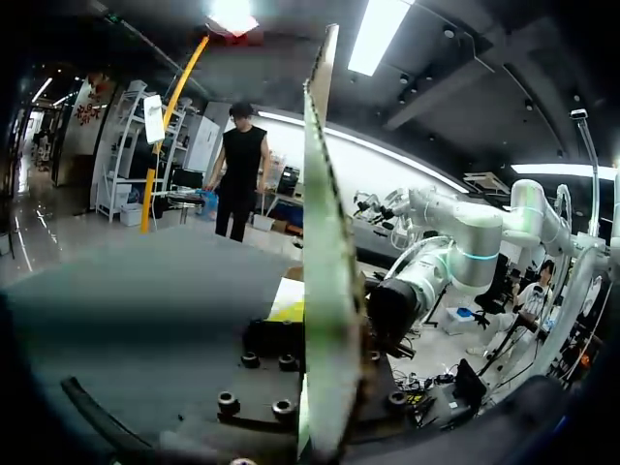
- quick q: point (278,155) under 10 m from the cam? Write 1 for yes and 0 for no.
- 1
- quick q: point (422,175) under 9 m from the cam? Write 1 for yes and 0 for no.
- 1
- quick q: point (290,91) under 6 m from the cam? Write 1 for yes and 0 for no.
- 1
